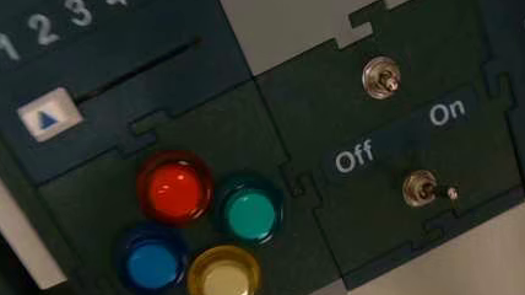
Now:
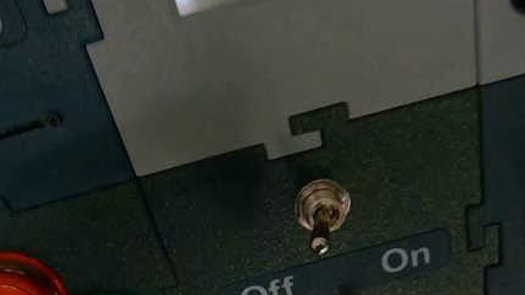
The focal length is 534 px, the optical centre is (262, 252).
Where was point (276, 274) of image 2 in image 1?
[358, 140]
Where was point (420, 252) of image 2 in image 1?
[456, 105]
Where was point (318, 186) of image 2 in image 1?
[376, 62]
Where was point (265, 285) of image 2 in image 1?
[351, 150]
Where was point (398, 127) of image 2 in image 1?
[421, 10]
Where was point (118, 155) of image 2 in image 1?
[240, 62]
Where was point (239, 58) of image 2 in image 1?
out of view
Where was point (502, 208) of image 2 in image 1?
[505, 60]
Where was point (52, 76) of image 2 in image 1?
[194, 11]
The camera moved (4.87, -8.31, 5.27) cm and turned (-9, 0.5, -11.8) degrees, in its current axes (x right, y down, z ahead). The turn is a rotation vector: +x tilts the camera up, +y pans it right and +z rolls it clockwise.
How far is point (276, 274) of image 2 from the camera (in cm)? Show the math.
Match in image 1: (358, 140)
Lens distortion: small
With the camera's turn undone = (358, 140) rotated by (9, -0.5, 11.8) degrees = (388, 73)
Disparity in y = 73 - 274 = -201 px
Pixels from centre = 73 - 252 = -179 px
Depth = (focal length × move down - pixels from centre × move ahead) / disparity = (534 × (-8.31) - (-179) × 5.27) / (-201) = (-4437.54 - (-943.33)) / (-201) = -3494.21 / (-201) = 17.4 cm
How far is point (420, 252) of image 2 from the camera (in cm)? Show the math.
Match in image 1: (456, 105)
Lens distortion: small
With the camera's turn undone = (456, 105) rotated by (9, -0.5, 11.8) degrees = (497, 57)
Disparity in y = 57 - 252 = -195 px
Pixels from centre = 57 - 252 = -195 px
Depth = (focal length × move down - pixels from centre × move ahead) / disparity = (534 × (-8.31) - (-195) × 5.27) / (-195) = (-4437.54 - (-1027.65)) / (-195) = -3409.89 / (-195) = 17.5 cm
